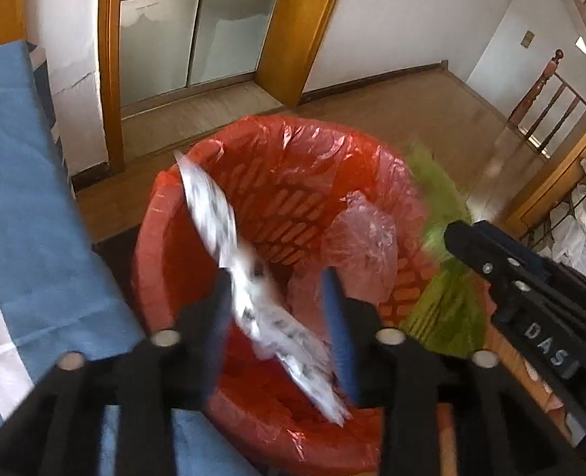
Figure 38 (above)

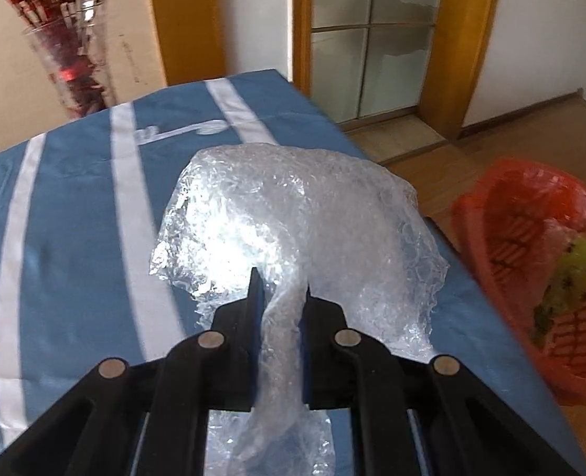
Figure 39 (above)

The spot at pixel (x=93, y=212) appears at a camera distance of 24.4cm.
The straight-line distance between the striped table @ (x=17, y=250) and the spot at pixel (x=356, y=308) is 28.5cm.
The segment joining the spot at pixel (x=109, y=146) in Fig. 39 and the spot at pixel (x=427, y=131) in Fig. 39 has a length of 169.5cm.
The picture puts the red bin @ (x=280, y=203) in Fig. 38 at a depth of 35.1cm.
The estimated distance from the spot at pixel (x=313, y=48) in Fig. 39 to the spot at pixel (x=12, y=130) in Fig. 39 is 111.6cm.
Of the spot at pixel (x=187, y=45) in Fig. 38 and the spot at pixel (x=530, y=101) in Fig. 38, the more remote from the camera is the spot at pixel (x=530, y=101) in Fig. 38.
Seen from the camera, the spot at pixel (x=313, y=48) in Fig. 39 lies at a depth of 113.2cm.
